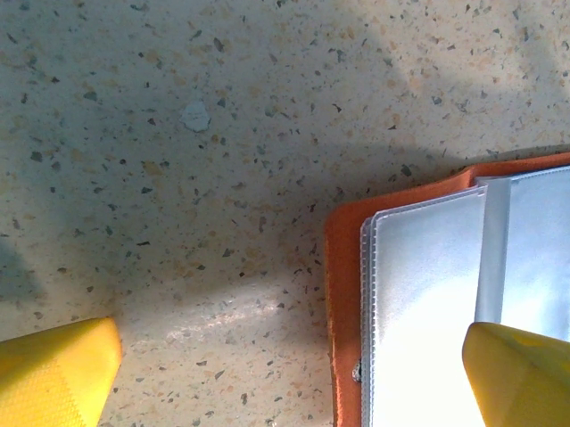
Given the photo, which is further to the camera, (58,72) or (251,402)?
(251,402)

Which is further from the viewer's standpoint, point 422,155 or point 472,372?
point 422,155

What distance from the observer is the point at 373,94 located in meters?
0.111

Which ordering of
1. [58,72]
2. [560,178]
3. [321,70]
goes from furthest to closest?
[560,178]
[321,70]
[58,72]

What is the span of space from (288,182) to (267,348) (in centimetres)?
5.7

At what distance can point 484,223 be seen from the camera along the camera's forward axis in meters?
0.126

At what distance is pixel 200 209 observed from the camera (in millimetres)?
101

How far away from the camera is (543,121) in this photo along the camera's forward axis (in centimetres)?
13.9

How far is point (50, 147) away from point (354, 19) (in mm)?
92

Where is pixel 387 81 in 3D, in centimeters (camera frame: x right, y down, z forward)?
(3.3, -4.3, 11.2)

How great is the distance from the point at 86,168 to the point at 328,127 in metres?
0.069

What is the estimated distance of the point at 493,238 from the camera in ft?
0.426

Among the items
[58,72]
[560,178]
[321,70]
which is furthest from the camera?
[560,178]

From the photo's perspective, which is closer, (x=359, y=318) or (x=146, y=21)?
(x=146, y=21)

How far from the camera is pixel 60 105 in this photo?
0.275 ft

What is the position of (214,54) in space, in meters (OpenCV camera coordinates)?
(-0.019, -0.043, 0.093)

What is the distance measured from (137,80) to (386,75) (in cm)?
7.5

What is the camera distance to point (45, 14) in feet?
0.260

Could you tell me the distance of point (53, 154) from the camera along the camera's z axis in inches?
3.37

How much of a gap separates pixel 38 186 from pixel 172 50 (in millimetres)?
48

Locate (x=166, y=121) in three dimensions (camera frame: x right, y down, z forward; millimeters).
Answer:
(-32, -25, 93)

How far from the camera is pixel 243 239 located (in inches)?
4.21

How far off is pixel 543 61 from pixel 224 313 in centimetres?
15.1
